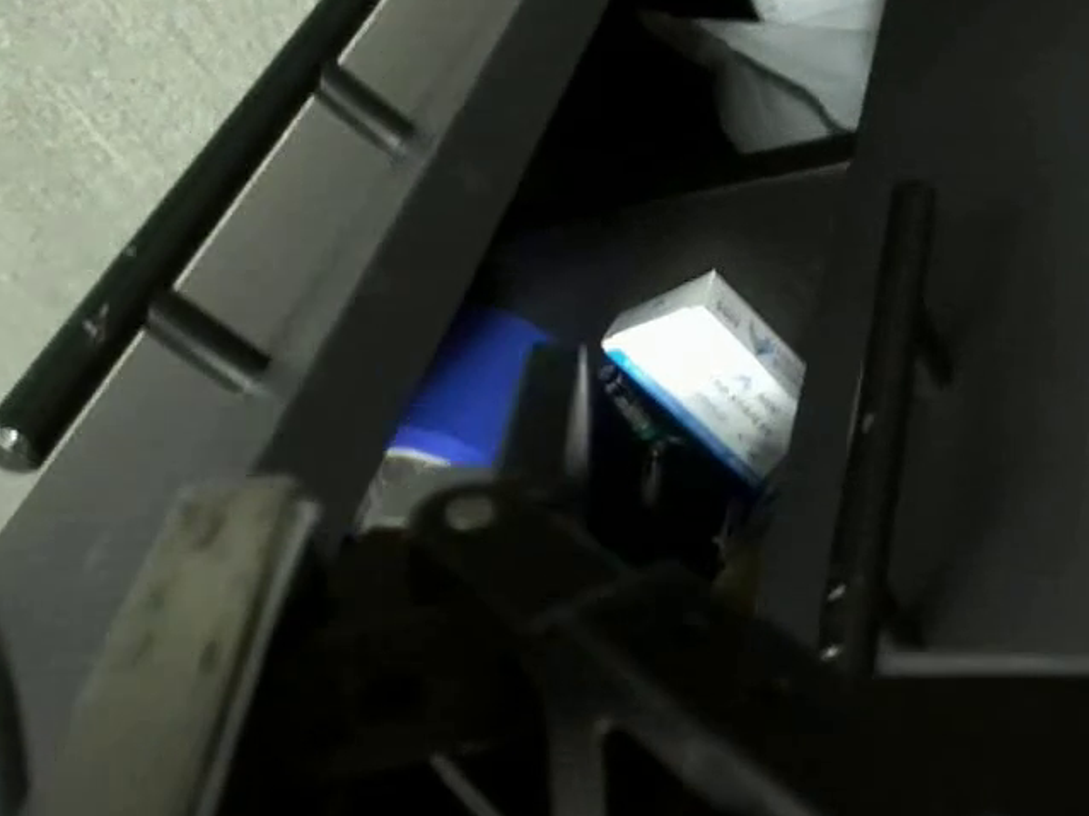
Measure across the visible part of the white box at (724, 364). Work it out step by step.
Actual size ≈ 5.6 cm
Opposite edges: (675, 415), (765, 324)
Size in the image = sqrt((765 - 675)^2 + (415 - 324)^2) = 128 px
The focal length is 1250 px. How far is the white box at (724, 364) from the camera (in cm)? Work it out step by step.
Depth = focal length * actual size / size in the image = 1250 * 5.6 / 128 = 54.7 cm
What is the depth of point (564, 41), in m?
0.310
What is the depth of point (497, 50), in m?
0.292
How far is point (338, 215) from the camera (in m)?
0.286
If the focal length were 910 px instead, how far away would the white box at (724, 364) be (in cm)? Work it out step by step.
Depth = focal length * actual size / size in the image = 910 * 5.6 / 128 = 39.8 cm
